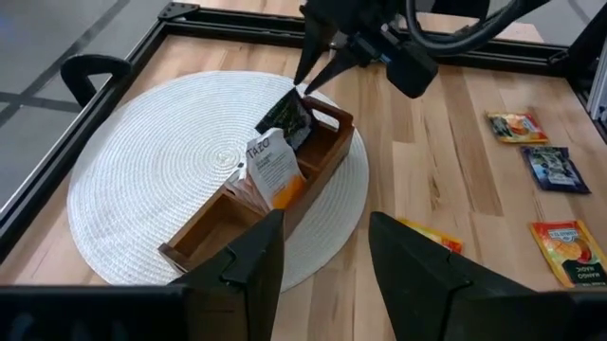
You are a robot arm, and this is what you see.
**Question:** How far is the wooden tray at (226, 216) displaced sideways from the gripper fingers, in mm?
**Answer:** 99 millimetres to the left

**Question:** Would the gripper still be short of the wooden tray after advancing 400 millimetres in the direction it points? (Y/N)
**Answer:** N

